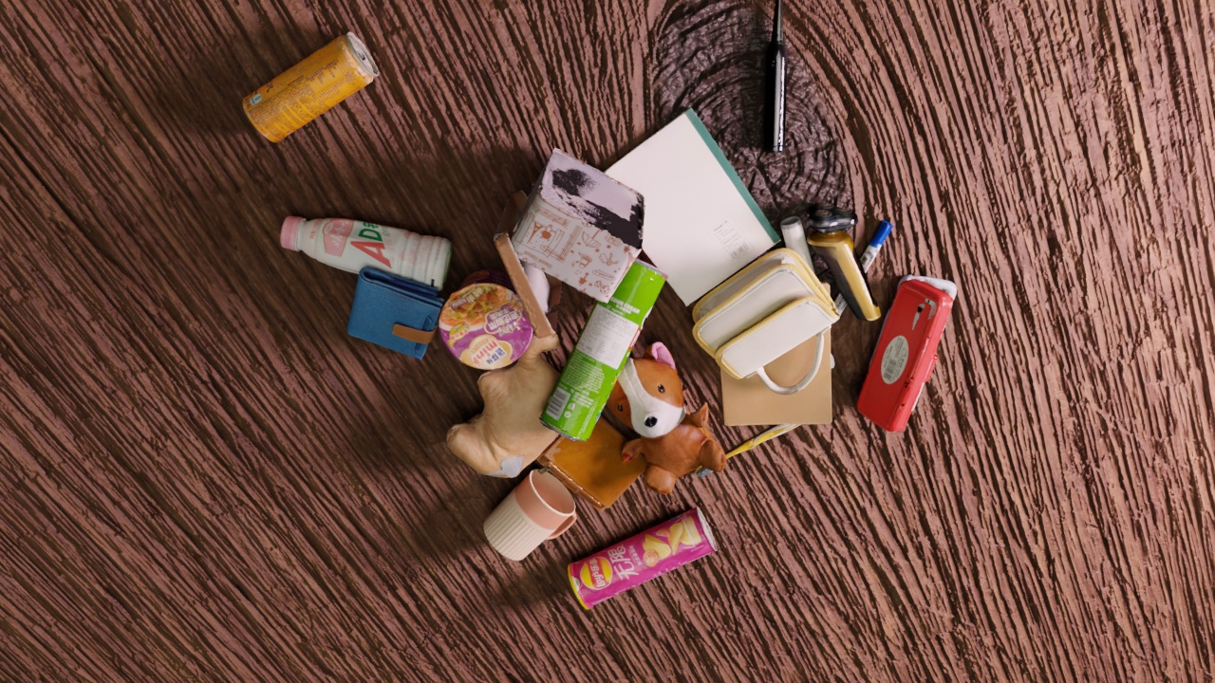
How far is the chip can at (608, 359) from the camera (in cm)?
108.7
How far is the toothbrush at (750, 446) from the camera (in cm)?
122.9
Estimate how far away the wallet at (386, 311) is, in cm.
107.3
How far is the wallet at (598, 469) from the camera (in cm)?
120.5
